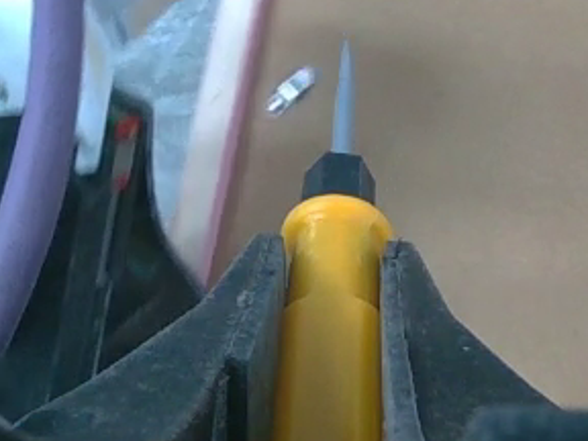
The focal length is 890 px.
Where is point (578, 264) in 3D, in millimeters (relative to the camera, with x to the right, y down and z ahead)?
(104, 16, 319)

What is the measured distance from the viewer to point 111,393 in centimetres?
8.5

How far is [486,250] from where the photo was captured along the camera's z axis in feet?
1.08

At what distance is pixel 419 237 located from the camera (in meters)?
0.34

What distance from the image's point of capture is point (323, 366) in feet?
0.38

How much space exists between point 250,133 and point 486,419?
32.8cm

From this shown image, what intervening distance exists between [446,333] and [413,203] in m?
0.24

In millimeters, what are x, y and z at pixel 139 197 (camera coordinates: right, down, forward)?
(-42, -7, 249)

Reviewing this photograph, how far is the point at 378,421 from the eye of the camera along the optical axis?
10.8cm

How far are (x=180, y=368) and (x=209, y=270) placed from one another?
0.27 meters

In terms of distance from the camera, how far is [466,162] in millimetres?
330

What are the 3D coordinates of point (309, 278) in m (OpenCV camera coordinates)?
(0.002, 0.008, 0.131)

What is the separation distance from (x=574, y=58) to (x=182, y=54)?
0.16 metres

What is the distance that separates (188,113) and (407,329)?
278mm

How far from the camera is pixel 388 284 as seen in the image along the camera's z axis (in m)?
0.12

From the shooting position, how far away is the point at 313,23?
34.9 cm

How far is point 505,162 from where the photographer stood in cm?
32.6
